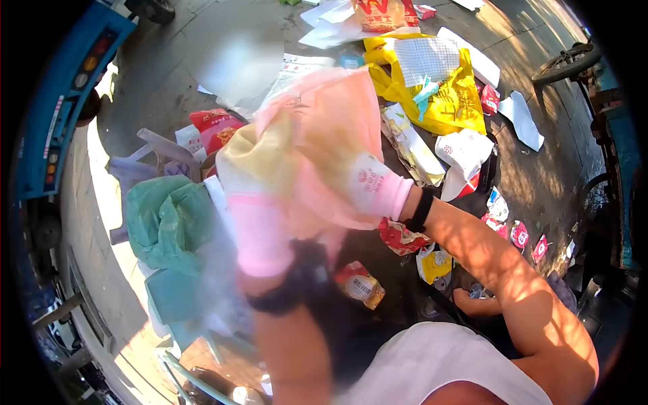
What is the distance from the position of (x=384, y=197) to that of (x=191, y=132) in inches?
27.31

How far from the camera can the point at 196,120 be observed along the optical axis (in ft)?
1.41

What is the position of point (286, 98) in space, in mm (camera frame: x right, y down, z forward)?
(-43, -113, 176)

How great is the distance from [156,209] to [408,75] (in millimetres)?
728

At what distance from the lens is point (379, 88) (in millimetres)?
500

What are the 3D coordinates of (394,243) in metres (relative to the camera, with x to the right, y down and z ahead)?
(0.184, 0.081, 0.580)

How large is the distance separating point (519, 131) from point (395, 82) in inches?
21.82

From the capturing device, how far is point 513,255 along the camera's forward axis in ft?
0.75

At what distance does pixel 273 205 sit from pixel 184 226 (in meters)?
0.39

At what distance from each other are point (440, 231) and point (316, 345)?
0.789 ft

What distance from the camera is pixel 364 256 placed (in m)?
0.63

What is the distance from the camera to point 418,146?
20.38 inches

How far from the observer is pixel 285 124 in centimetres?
18.1

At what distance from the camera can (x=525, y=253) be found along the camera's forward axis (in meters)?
0.58

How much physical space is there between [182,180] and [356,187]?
1.438ft

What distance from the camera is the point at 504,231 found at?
0.55 m

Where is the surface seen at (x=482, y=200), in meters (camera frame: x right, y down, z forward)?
(0.516, -0.050, 0.572)

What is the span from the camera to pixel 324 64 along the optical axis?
0.50 m
